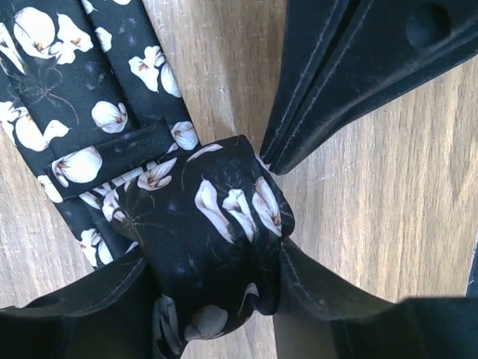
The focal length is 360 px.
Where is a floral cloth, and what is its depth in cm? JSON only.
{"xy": [53, 36], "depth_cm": 12.3}
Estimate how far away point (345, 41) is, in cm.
8.3
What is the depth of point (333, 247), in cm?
17.3
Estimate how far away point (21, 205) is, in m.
0.147
